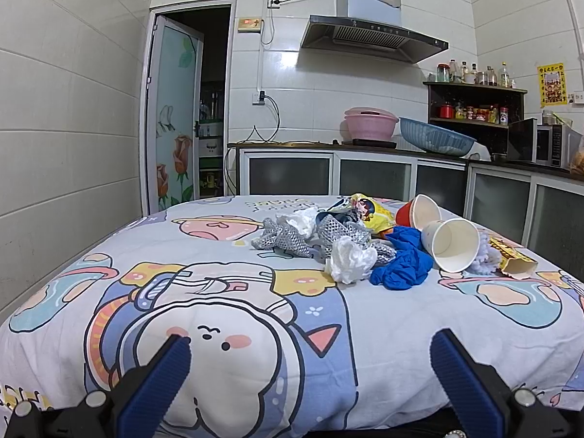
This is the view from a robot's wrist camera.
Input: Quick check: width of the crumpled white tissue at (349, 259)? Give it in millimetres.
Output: 50 mm
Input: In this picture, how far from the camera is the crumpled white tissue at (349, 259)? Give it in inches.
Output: 12.5 in
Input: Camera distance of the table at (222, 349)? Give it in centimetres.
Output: 22.5 cm
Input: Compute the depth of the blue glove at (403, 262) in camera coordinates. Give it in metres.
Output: 0.339 m
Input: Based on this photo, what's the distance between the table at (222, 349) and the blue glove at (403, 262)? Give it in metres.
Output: 0.223 m
